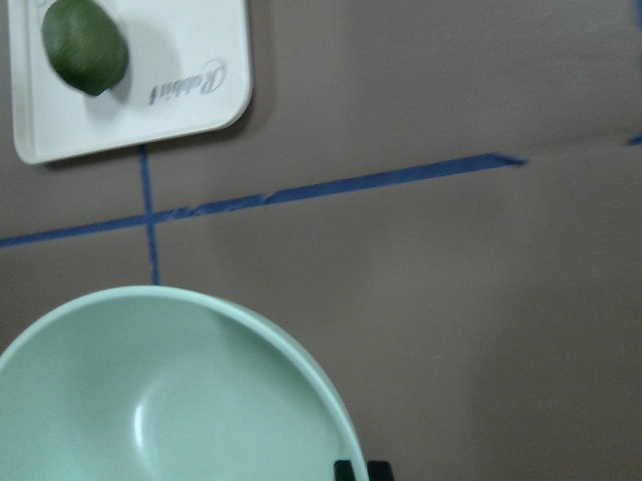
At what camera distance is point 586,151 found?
0.274m

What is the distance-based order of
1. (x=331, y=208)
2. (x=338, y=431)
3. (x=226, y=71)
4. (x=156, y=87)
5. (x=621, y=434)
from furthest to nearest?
(x=156, y=87), (x=226, y=71), (x=331, y=208), (x=621, y=434), (x=338, y=431)

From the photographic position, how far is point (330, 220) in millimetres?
349

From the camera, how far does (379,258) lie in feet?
1.091

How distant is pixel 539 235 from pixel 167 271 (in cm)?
30.9

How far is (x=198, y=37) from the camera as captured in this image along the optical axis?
15.67 inches

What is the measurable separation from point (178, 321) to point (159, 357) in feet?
0.064

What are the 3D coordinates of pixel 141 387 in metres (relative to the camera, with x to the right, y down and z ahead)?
(-0.074, 0.061, 0.191)

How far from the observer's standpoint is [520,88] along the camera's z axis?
0.289 meters

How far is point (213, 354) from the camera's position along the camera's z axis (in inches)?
7.22

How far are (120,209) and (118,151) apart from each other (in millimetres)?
56

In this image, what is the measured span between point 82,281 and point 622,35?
493 millimetres

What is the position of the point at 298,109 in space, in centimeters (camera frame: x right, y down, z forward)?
(-1.8, -10.0, 35.9)

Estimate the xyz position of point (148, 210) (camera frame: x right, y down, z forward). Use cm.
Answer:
(-16.1, -2.6, 43.2)

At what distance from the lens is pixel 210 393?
7.36 inches

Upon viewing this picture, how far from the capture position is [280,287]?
1.215 feet

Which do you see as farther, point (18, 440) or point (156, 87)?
point (156, 87)

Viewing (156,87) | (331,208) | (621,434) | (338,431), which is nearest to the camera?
(338,431)

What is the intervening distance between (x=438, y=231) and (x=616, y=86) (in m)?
0.132

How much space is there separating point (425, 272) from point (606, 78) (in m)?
0.157

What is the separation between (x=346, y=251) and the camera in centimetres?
34.4

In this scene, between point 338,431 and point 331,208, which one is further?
point 331,208
